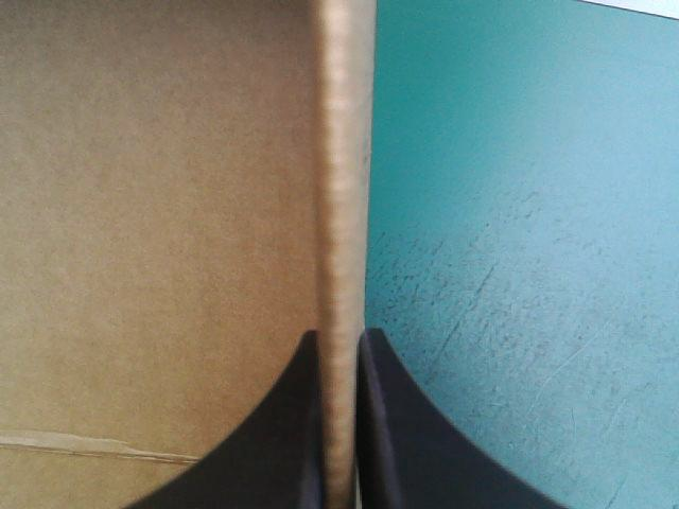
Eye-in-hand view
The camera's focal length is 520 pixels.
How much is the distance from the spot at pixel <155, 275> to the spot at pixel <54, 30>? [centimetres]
Approximately 8.0 cm
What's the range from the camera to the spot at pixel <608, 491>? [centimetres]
Approximately 34.8 cm
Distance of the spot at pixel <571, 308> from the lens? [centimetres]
Approximately 40.0 cm
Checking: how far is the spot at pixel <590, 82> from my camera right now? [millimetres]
Approximately 475 mm
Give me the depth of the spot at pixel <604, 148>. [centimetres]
Approximately 44.6 cm
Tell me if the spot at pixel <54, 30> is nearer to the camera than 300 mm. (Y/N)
Y
